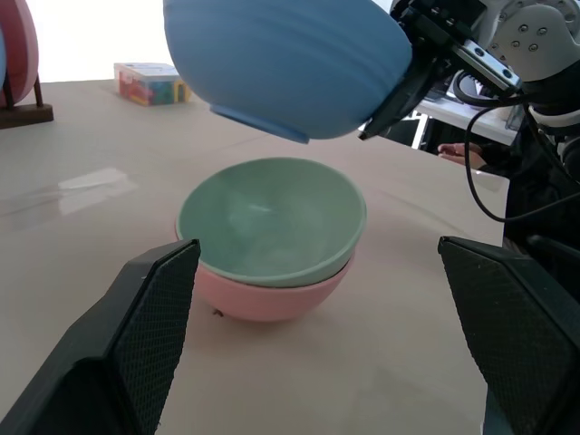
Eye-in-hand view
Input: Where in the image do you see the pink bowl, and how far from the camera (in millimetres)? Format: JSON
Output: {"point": [267, 297], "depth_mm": 206}
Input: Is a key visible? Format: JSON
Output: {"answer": false}
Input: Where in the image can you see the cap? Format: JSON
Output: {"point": null}
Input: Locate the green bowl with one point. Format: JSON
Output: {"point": [271, 222]}
